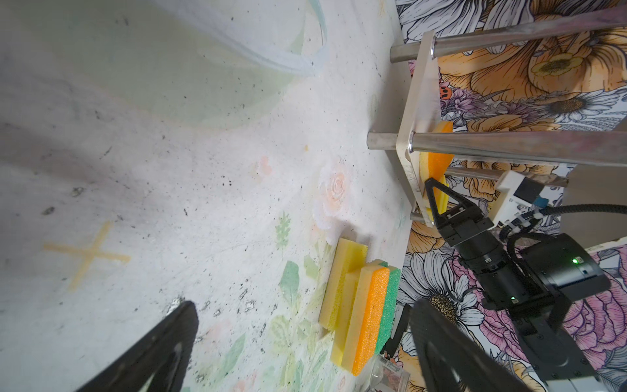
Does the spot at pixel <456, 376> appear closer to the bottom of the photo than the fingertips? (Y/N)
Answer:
Y
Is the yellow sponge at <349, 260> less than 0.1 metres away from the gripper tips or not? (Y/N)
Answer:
N
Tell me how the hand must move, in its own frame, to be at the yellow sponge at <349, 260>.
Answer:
right by 0.059 metres, down by 0.132 metres and forward by 0.169 metres
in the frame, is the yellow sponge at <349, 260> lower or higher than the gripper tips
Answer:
higher
